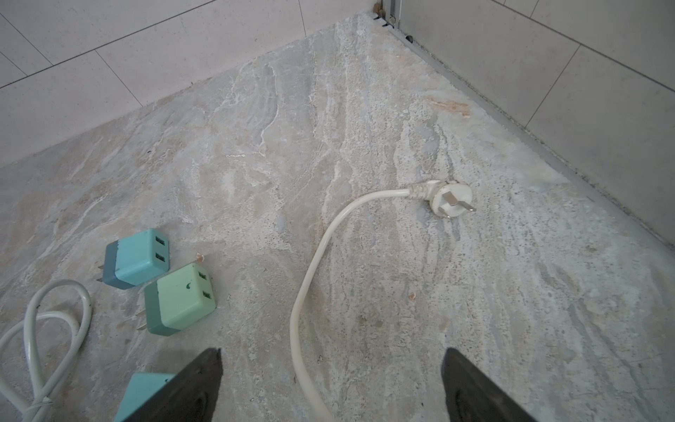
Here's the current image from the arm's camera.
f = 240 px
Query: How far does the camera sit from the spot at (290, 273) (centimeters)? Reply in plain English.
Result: From where the picture was taken, the spot at (290, 273) is about 21.5 cm away.
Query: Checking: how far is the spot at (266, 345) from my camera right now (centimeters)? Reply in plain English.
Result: Seen from the camera, the spot at (266, 345) lies at a depth of 19.1 cm.
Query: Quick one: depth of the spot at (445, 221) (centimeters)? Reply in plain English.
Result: Measured from the camera, the spot at (445, 221) is 21.3 cm away.
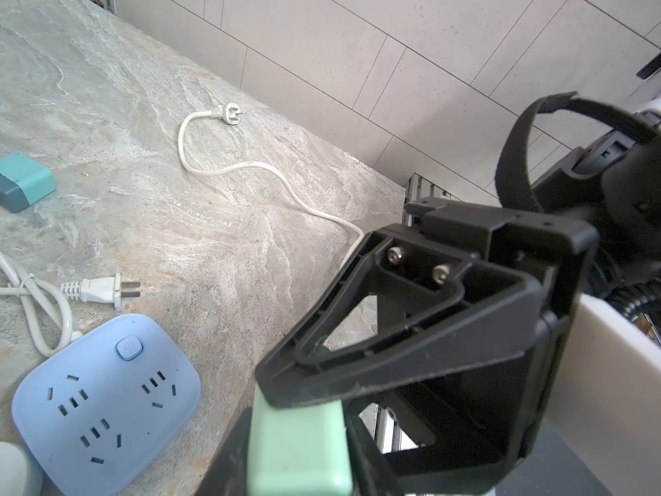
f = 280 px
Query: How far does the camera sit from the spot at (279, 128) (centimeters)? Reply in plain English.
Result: From where the picture was taken, the spot at (279, 128) is about 51.6 cm away.
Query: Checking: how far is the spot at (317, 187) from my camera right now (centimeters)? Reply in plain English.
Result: Seen from the camera, the spot at (317, 187) lies at a depth of 46.3 cm.
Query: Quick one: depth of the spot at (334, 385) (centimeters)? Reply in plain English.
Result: Measured from the camera, the spot at (334, 385) is 7.6 cm away.
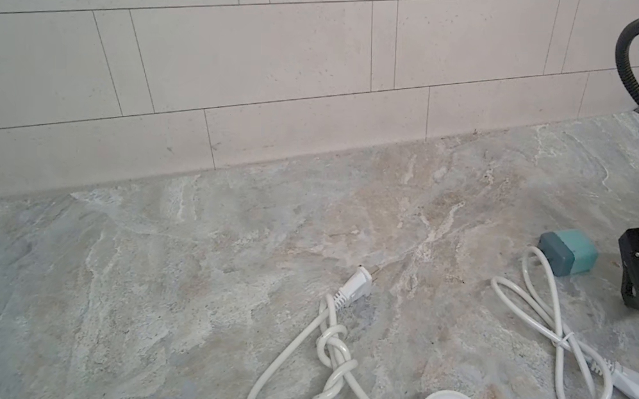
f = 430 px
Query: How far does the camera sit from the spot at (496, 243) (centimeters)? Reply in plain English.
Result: From where the picture was taken, the spot at (496, 243) is about 46.2 cm away.
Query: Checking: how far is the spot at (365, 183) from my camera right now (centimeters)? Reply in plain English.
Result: Seen from the camera, the spot at (365, 183) lies at a depth of 57.0 cm.
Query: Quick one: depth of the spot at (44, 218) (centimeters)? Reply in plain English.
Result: Measured from the camera, the spot at (44, 218) is 54.9 cm away.
